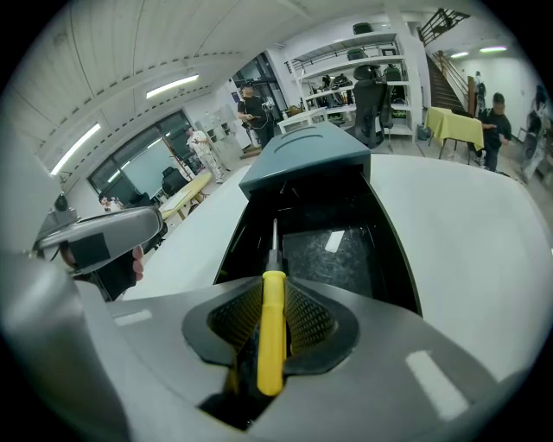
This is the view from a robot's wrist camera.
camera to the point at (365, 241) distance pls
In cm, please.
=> 11.3
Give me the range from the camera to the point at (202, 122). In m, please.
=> 3.103
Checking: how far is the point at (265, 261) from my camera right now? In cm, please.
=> 14.8
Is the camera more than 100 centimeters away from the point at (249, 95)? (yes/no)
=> Yes
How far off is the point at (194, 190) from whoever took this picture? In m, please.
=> 0.888
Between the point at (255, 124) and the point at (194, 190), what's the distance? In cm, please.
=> 181.8
